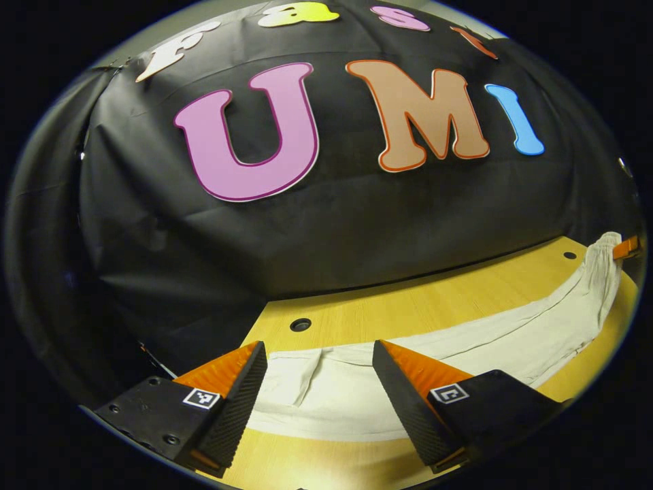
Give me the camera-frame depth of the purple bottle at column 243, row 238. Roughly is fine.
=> The camera can't see the purple bottle from here.
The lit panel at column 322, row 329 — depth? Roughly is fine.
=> There isn't a lit panel in this view.
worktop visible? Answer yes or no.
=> Yes.
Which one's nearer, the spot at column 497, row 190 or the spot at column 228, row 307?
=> The spot at column 497, row 190, by the look of it.
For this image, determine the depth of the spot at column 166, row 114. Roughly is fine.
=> I'd say 12 inches.
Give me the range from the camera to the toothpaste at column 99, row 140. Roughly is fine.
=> I'd need a view that shows the toothpaste, and this one doesn't.
